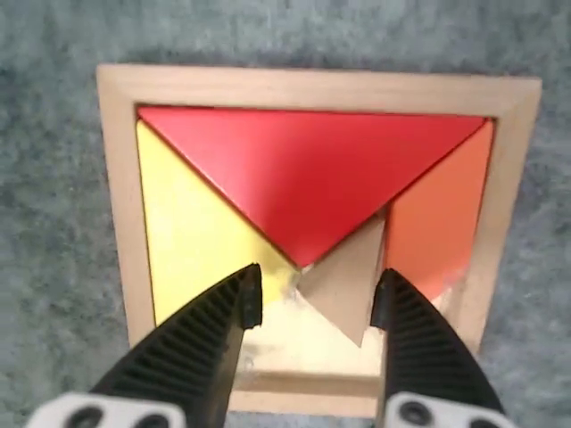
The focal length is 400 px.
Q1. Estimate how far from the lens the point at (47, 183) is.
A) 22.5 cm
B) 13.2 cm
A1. B

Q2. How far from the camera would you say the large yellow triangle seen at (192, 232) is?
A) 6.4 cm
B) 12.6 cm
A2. B

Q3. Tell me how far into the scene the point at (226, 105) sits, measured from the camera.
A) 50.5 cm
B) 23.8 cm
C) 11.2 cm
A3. C

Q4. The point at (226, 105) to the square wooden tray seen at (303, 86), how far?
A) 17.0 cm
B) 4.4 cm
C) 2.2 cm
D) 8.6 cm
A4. C

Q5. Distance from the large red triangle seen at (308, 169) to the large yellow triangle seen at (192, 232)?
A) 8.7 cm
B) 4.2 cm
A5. B

